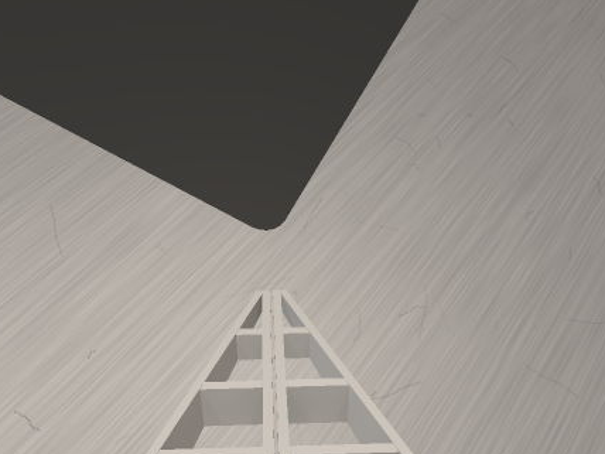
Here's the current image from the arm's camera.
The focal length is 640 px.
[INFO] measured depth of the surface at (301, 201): 0.306 metres
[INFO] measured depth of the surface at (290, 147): 0.320 metres
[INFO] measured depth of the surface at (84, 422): 0.238 metres
